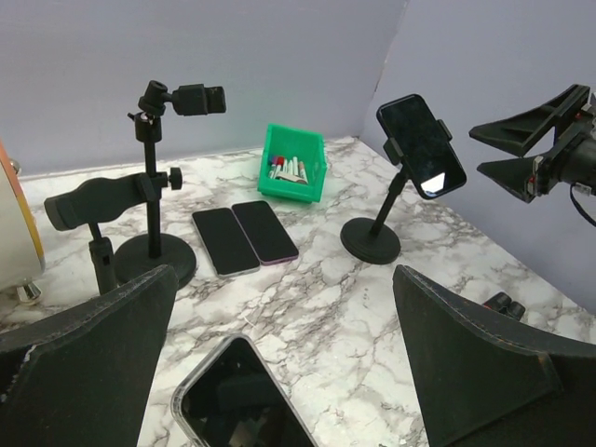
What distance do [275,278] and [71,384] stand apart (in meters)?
0.47

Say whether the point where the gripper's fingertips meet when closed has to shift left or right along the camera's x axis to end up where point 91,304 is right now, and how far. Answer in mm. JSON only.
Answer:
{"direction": "left", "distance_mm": 51}

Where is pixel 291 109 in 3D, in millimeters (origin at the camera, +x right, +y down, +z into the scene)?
(-21, -275, 846)

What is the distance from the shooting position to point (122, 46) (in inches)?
22.24

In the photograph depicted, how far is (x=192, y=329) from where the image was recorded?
1.500ft

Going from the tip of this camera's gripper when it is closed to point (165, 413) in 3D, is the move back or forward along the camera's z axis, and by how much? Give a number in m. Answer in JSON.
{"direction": "forward", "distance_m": 0.227}

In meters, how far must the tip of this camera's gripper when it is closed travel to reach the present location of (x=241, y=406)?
0.16

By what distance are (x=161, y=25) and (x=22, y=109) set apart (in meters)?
0.25

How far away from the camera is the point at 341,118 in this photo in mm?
964

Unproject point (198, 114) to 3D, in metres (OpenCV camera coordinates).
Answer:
(-0.098, -0.109, 0.349)

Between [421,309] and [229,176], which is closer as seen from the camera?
[421,309]

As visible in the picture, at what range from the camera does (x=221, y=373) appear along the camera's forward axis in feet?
0.85

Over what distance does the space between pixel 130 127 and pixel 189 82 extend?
0.13 m

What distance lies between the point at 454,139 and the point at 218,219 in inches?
22.30

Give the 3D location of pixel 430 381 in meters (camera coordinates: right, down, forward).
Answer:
(0.038, 0.045, 0.107)

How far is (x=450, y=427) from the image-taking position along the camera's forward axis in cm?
9.4

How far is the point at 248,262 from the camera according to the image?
0.56 m

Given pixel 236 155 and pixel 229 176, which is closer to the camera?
pixel 229 176

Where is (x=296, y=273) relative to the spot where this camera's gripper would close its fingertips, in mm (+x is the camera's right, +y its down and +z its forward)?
(0, 52, 423)

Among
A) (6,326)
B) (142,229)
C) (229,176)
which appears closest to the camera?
(6,326)

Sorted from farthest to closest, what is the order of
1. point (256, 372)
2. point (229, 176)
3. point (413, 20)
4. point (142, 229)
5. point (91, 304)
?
point (413, 20) → point (229, 176) → point (142, 229) → point (256, 372) → point (91, 304)

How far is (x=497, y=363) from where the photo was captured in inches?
2.79

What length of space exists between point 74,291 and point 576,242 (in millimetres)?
839

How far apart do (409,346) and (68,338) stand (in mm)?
104

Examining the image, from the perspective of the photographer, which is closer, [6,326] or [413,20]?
[6,326]

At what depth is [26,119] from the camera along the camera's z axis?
55.6cm

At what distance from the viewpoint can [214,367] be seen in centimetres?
25.6
